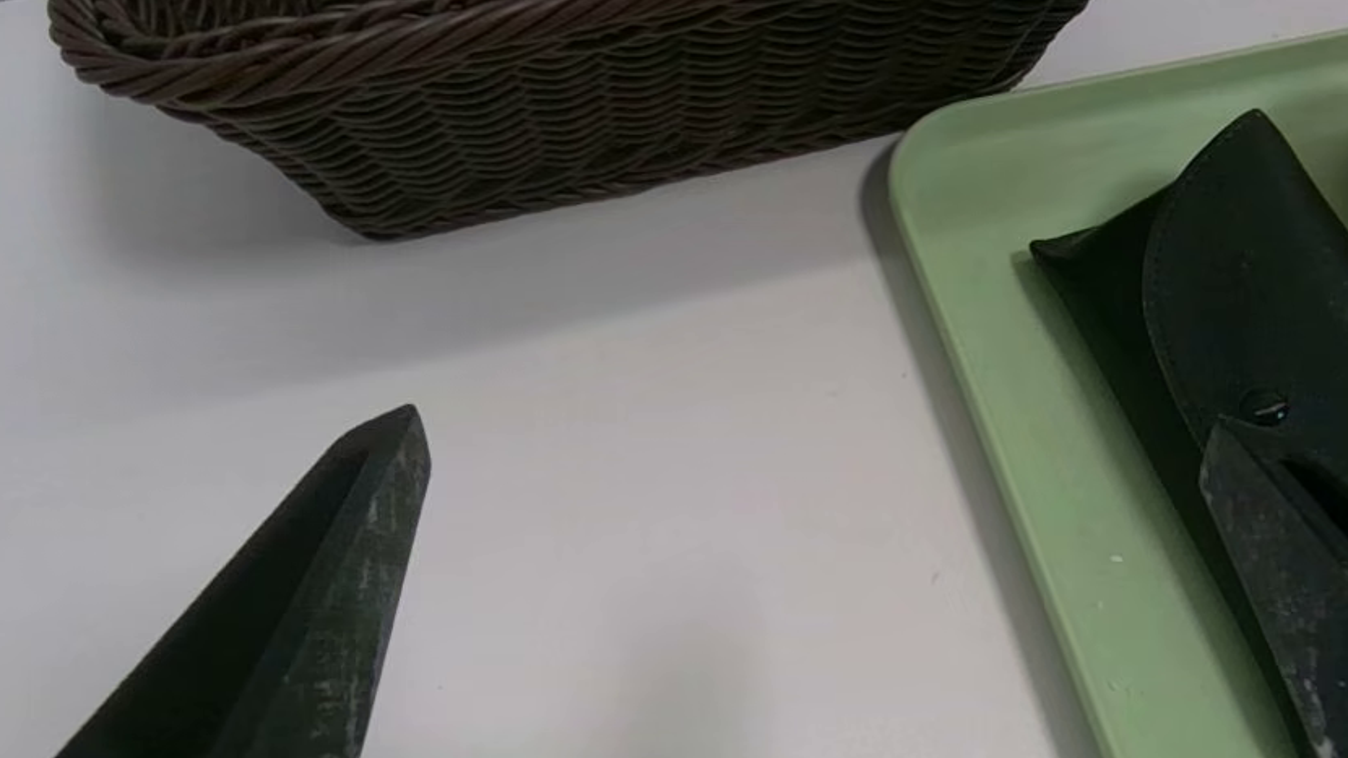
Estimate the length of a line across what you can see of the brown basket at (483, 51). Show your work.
Real size: about 26.4 cm
Opposite edges: (69, 62), (1033, 62)
Size in the image = 1033 - 69 = 964 px
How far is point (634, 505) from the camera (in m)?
0.284
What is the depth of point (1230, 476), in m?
0.118
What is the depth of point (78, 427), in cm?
30.6
